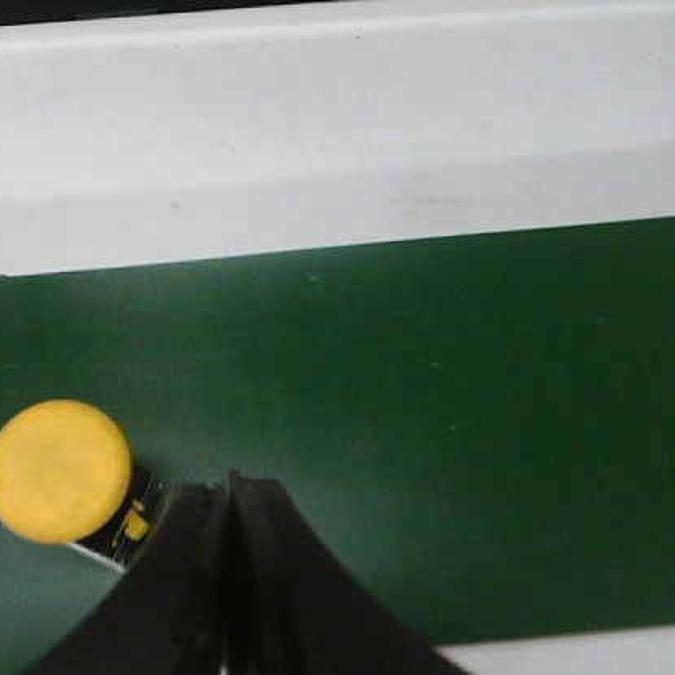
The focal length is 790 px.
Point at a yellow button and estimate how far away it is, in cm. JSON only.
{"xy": [57, 468], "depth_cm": 22.8}
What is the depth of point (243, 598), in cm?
10.1
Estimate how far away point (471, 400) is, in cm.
28.6
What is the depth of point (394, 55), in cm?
41.8
